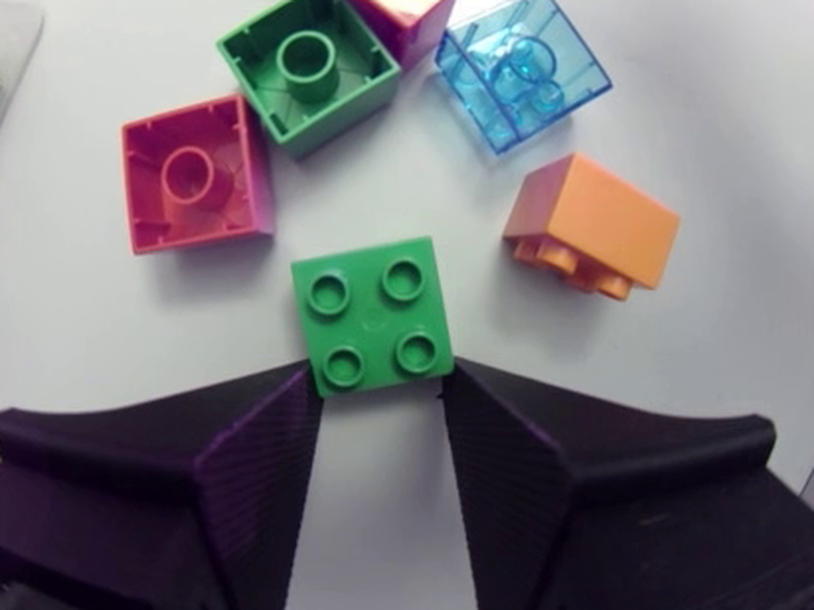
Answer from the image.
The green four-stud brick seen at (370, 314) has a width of 0.03 meters.
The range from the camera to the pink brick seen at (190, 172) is 0.10 meters.
